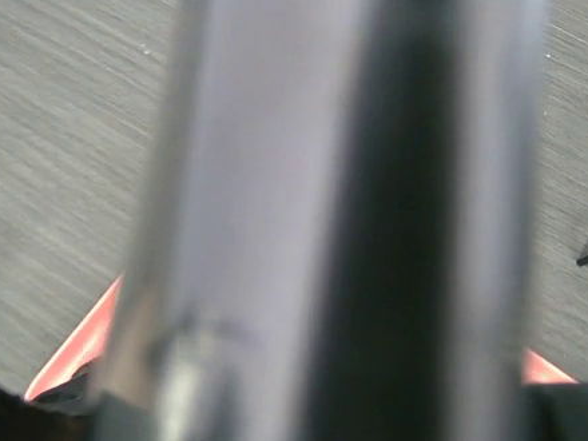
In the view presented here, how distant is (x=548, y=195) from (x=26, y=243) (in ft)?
1.143

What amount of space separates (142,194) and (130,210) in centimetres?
1.4

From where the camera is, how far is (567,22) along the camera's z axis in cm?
39.9

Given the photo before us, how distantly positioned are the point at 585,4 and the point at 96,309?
0.415 metres

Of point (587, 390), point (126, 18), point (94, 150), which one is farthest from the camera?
point (126, 18)

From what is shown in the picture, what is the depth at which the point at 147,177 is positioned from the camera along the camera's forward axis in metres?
0.344

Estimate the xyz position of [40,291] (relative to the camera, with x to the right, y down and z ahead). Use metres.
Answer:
(-0.160, 0.045, 0.326)

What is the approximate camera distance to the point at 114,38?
384 mm

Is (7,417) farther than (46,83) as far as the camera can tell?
No

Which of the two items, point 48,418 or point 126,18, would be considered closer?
point 48,418

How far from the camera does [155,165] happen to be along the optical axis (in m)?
0.340

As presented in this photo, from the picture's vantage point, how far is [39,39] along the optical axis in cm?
38.2

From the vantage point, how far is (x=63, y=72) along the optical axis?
37.4 centimetres

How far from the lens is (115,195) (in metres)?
0.347

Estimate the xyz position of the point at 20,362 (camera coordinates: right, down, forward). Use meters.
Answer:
(-0.167, 0.087, 0.312)

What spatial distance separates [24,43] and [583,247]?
41.5 centimetres

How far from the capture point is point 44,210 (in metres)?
0.342

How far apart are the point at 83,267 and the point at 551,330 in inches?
11.82

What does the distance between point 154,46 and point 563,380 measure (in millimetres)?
353

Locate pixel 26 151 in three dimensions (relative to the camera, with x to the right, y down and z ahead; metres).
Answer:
(-0.182, -0.047, 0.354)

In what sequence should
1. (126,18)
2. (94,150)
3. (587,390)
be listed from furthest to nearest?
(126,18), (94,150), (587,390)

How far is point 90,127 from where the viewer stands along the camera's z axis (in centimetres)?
36.1
